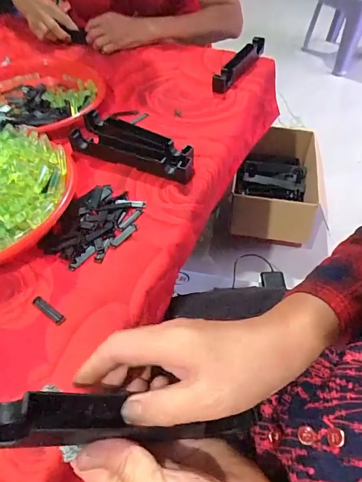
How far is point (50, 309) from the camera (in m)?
0.374
